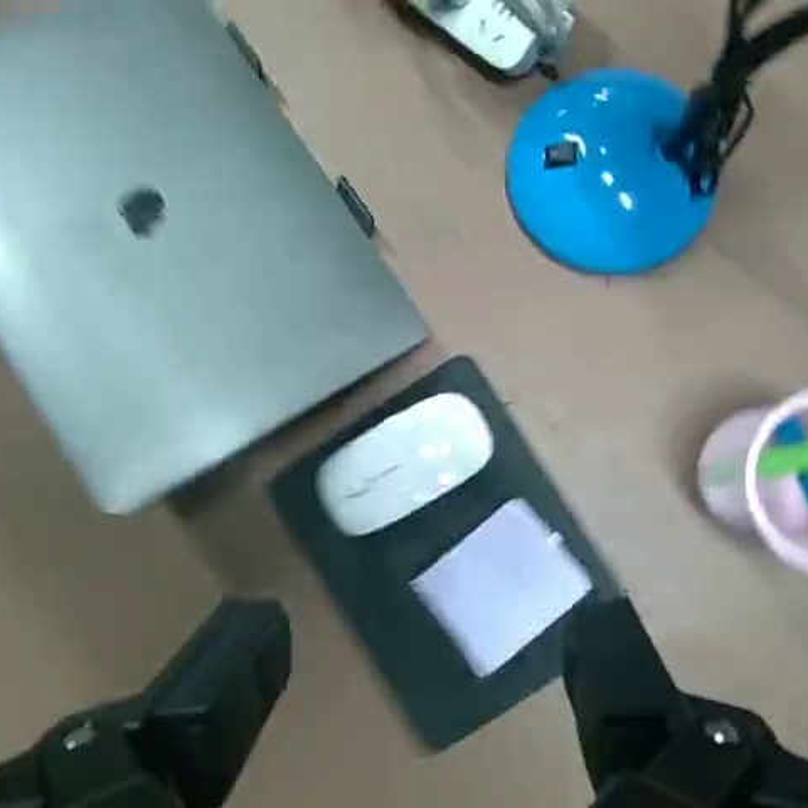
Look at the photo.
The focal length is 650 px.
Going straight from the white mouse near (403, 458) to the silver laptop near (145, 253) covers 7.5 inches.
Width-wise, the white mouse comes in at 2.2 inches.
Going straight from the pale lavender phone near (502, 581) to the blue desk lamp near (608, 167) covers 10.7 inches.
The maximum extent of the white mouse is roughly 4.4 inches.
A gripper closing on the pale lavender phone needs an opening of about 3.6 inches.
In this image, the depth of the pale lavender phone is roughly 15.7 inches.
